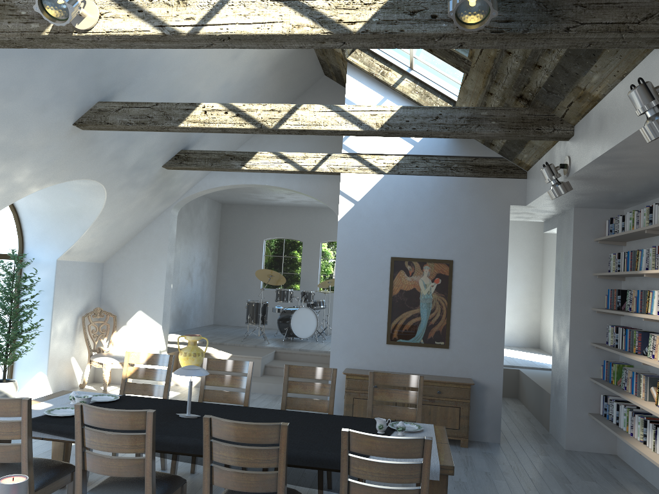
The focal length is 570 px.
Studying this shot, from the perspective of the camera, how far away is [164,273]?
863 cm

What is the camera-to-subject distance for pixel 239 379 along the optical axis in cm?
506

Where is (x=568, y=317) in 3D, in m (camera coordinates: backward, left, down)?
(-6.62, -2.77, 0.82)

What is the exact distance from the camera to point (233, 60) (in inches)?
253

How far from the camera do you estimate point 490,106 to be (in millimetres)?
5545

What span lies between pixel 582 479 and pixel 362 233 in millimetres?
3469

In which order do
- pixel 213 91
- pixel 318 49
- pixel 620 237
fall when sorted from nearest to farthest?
pixel 620 237 → pixel 213 91 → pixel 318 49

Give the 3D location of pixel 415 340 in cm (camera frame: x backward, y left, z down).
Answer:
(-679, -102, 111)

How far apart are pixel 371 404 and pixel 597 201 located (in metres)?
3.32

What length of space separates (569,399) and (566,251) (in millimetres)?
1723

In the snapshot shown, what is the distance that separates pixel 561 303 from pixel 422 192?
7.16 feet

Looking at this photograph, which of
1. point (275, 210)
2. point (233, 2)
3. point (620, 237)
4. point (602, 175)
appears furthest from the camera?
point (275, 210)

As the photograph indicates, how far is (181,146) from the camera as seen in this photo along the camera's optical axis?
7323 millimetres

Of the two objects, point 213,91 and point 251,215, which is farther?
point 251,215

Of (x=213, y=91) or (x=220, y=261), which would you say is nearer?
(x=213, y=91)

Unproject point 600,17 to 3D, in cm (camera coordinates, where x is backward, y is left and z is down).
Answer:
(-289, -137, -117)

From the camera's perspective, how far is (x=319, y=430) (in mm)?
3881

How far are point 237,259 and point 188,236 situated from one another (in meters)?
2.00

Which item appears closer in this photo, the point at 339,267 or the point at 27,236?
the point at 339,267

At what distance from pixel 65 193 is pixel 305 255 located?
7.07 metres

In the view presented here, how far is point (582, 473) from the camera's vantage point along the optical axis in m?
5.65

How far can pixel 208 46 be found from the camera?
3.36m

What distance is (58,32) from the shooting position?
3.33 m
